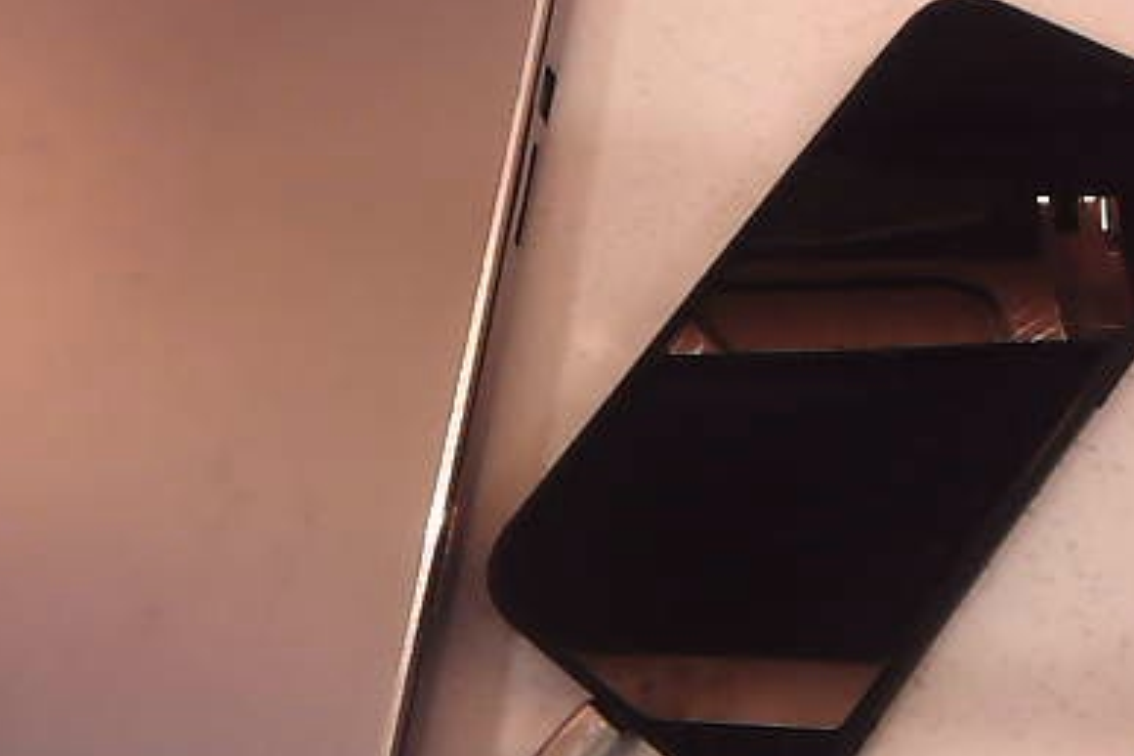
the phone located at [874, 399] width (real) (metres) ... 0.08
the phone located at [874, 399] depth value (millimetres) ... 255
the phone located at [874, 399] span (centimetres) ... 16
